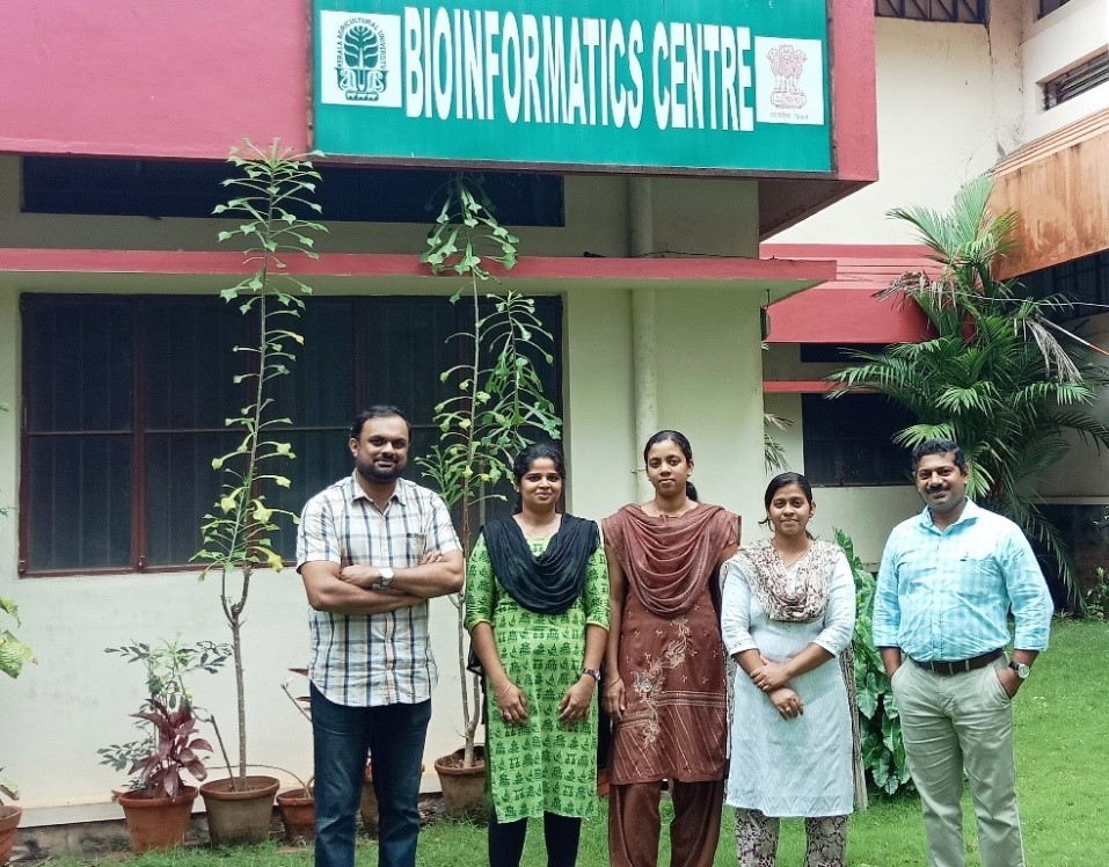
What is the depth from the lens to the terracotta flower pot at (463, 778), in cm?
513.7
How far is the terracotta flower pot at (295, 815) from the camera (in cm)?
499.2
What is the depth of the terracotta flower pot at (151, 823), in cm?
484.8
